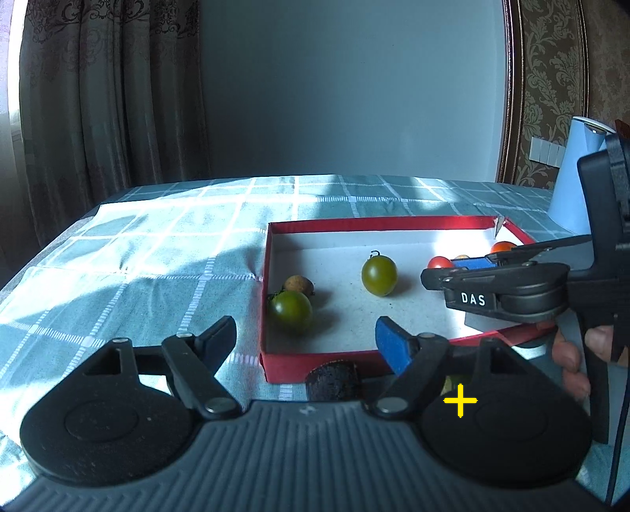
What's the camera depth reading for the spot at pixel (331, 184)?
Close to 0.552 meters.

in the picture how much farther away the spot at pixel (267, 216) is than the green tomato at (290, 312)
0.212 meters.

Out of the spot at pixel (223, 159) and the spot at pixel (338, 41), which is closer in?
That would be the spot at pixel (338, 41).

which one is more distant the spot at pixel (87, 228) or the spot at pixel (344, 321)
The spot at pixel (87, 228).

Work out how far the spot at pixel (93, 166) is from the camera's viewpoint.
0.648 meters, roughly.

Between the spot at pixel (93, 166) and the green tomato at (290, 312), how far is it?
Best guess: 0.790 meters.

